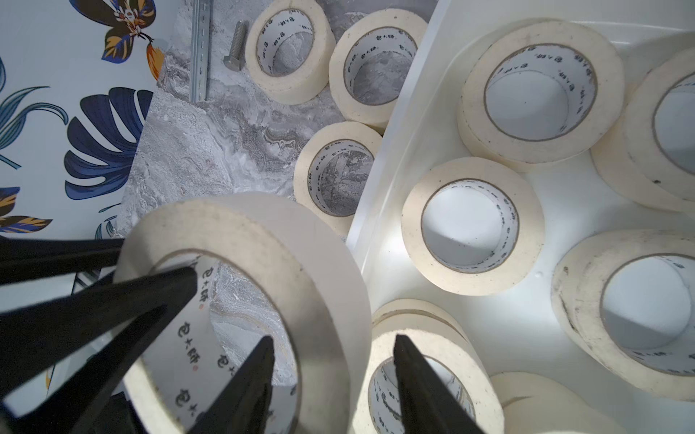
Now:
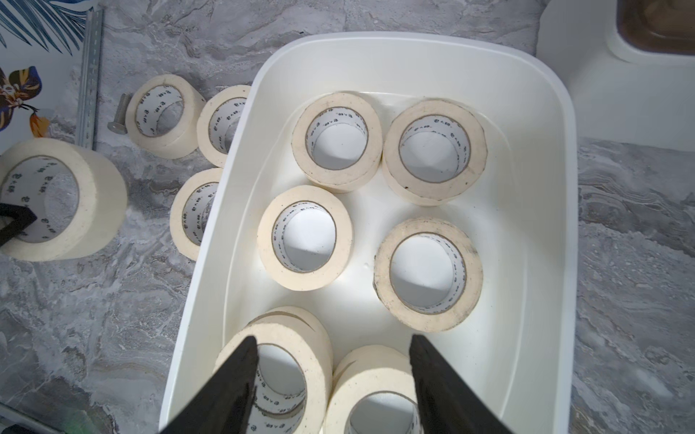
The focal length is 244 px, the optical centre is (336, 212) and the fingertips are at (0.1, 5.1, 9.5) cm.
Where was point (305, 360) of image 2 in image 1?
[477, 390]
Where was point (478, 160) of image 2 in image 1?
out of view
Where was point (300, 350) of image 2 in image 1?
[471, 376]
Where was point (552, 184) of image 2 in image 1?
out of view
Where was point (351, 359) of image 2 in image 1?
[517, 391]
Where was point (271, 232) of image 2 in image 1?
[421, 214]
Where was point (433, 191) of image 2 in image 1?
out of view
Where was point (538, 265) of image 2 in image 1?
out of view
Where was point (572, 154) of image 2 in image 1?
out of view
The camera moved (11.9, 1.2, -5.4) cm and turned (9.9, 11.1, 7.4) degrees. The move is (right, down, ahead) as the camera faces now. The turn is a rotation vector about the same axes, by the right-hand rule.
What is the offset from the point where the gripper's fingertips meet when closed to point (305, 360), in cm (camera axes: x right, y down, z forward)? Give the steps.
Same point in image 1: (477, 390)
Lens distortion: small
With the camera's turn undone = (477, 390) rotated by (-9.9, -11.1, -7.4) degrees = (459, 422)
Parallax in x = 459 - 305 = 154 px
Pixels from centre = 459 - 336 = 123 px
Depth = (focal length · move right - pixels from centre · move ahead) / parallax = (244 · 11.9 - 123 · (-5.4)) / 154 = (2903.6 - (-664.2)) / 154 = 3567.8 / 154 = 23.2 cm
Right of the camera ≈ -2.9 cm
Down from the camera ≈ 13.2 cm
From the fingertips = (right, down, depth) - fingertips = (-2.9, 13.2, 23.2) - (0.1, 5.1, 9.5) = (-3.0, 8.1, 13.7) cm
Between the fingers? no
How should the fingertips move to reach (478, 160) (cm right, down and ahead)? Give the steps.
Same point in image 1: out of view, so can't triangulate
Estimated depth ≈ 28.0 cm
Right of the camera ≈ 16.4 cm
Down from the camera ≈ -5.6 cm
From the fingertips = (right, down, depth) - fingertips = (16.4, -5.6, 28.0) - (0.1, 5.1, 9.5) = (16.3, -10.7, 18.5) cm
Between the fingers? no
